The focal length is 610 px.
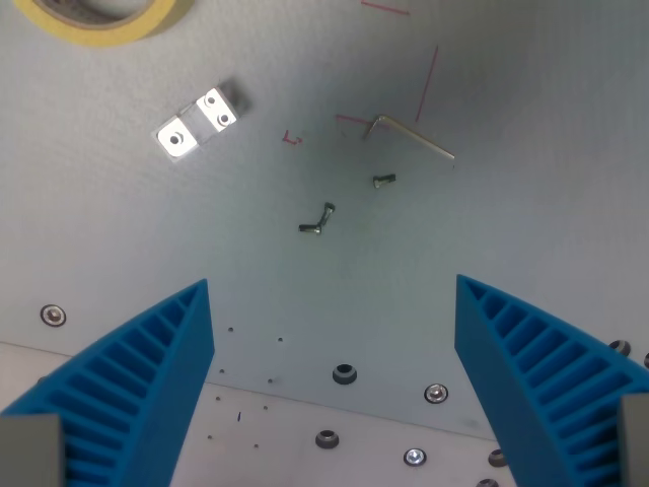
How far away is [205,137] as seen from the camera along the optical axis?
36.9cm

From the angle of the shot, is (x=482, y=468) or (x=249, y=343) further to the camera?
(x=482, y=468)

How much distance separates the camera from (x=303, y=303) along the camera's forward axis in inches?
16.99

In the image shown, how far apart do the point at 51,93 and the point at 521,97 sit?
0.920 ft

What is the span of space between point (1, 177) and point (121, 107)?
0.301 ft

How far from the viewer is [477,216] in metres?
0.405

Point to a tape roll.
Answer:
(100, 20)

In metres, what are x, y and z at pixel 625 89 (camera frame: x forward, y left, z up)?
(0.371, -0.179, 0.100)

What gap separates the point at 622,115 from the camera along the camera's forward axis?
378 millimetres

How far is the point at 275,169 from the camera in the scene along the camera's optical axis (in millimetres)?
389

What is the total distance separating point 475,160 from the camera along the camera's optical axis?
38.9 cm

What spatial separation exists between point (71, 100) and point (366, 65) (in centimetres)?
17.7

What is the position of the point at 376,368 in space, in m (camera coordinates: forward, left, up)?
(0.456, -0.038, -0.083)

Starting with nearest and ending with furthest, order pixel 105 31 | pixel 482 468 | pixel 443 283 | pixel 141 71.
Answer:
1. pixel 105 31
2. pixel 141 71
3. pixel 443 283
4. pixel 482 468

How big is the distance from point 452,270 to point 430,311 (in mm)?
35

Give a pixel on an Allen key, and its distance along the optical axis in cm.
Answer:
[407, 135], 38.1 cm

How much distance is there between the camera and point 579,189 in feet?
1.305

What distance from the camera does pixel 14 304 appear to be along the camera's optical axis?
1.407 ft

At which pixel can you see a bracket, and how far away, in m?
[197, 125], 0.364 m

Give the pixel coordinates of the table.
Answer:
(527, 123)

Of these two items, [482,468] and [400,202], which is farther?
[482,468]
